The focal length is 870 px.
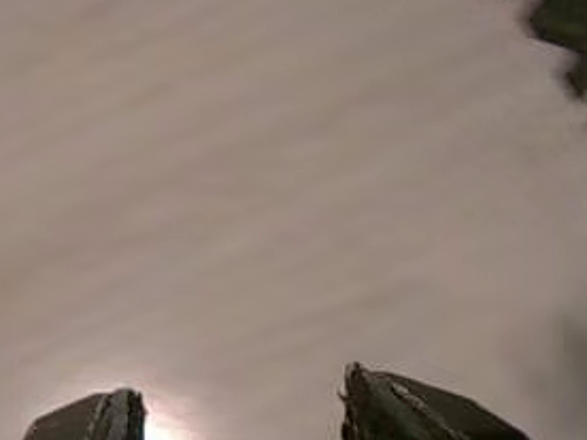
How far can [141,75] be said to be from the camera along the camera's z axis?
0.84m

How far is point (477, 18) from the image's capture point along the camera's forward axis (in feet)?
2.95

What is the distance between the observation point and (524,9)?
91.2 centimetres

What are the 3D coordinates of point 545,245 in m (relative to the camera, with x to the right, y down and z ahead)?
(0.223, 0.026, 0.827)

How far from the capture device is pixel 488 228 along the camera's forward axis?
0.83 m

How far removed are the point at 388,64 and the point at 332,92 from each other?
0.06 m

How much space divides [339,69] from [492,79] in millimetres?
145

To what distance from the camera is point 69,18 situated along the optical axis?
84.8cm

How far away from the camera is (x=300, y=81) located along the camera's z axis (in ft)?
2.80

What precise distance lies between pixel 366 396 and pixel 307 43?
31.04 inches

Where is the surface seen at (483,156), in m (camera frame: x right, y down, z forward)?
(0.172, -0.056, 0.852)

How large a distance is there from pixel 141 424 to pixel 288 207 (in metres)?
0.72

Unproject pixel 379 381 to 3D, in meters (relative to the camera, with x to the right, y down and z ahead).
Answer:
(0.010, 0.019, 0.104)

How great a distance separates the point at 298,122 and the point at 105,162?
0.18 m

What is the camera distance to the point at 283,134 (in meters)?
0.83

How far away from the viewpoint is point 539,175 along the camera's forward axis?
852 millimetres

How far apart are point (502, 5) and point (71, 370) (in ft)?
1.79

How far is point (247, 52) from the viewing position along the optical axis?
858 millimetres
